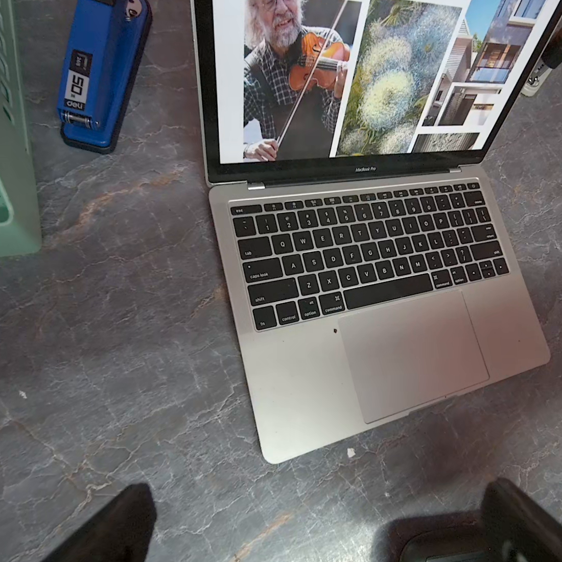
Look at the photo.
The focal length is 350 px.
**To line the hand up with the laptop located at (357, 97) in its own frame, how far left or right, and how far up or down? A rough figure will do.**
right by 3cm, up by 10cm

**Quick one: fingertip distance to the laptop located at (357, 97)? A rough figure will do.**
about 28cm

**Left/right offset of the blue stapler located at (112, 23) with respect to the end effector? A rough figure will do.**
left by 15cm

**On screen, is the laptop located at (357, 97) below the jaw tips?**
no

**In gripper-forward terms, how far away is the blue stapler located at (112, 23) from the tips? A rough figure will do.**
about 26cm

